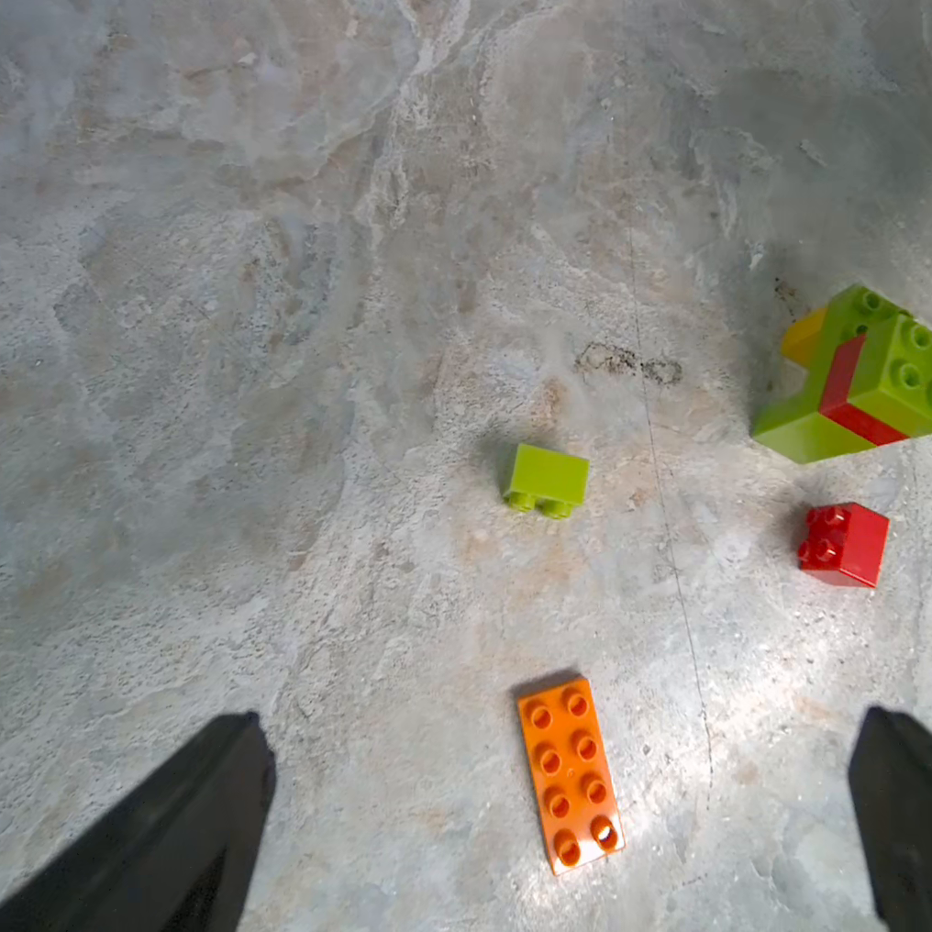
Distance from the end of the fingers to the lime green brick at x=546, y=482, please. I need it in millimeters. 165
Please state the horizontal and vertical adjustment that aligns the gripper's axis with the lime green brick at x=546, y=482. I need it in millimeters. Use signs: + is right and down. -4, 61
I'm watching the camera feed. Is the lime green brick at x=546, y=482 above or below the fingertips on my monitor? above
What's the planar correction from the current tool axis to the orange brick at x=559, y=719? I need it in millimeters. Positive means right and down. 1, 145
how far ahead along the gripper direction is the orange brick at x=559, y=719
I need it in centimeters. 11
